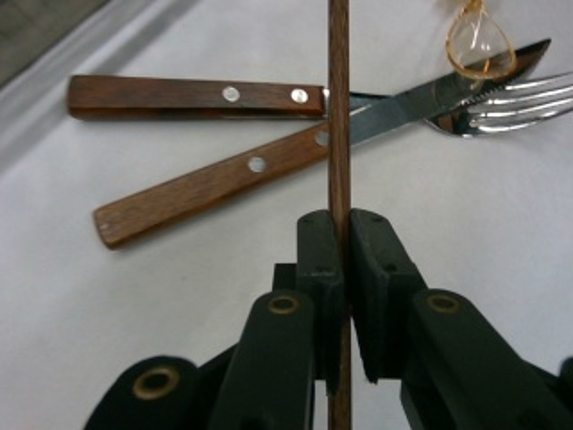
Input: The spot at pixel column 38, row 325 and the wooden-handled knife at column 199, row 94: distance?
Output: 103 mm
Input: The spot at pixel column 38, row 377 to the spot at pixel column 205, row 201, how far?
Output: 84 mm
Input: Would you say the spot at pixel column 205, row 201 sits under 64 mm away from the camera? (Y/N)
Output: N
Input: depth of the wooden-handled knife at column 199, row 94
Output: 153 mm
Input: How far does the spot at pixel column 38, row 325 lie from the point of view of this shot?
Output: 143 mm
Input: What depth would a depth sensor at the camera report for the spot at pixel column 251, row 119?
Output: 162 mm
